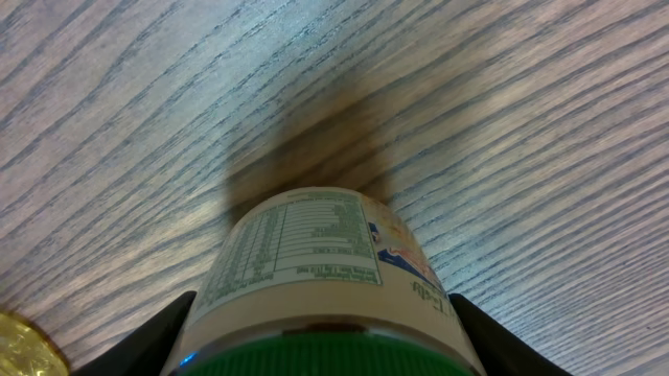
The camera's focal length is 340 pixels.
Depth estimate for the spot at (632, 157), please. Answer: 4.8 inches
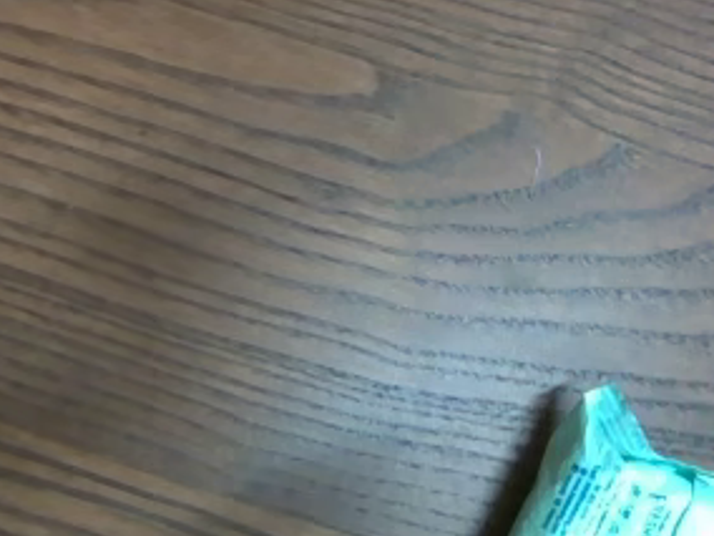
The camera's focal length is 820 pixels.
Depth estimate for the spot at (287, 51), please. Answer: 8.9 inches
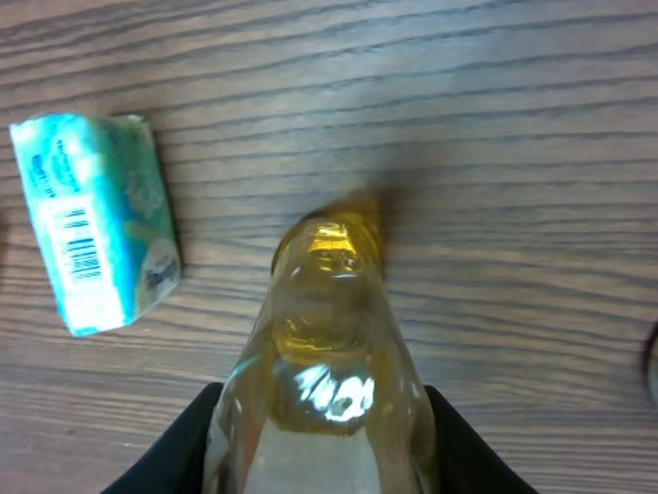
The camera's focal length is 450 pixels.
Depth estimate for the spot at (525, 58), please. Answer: 6.4 inches
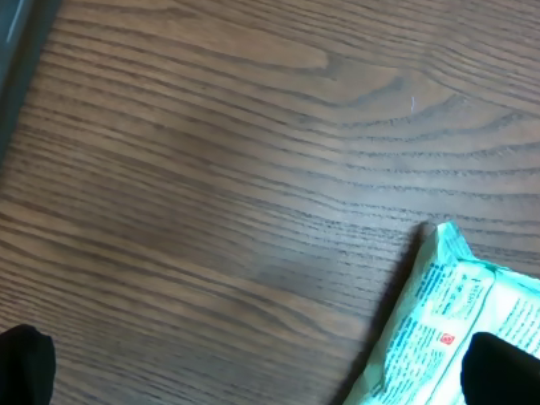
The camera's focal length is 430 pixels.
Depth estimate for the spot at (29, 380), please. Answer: 3.5 inches
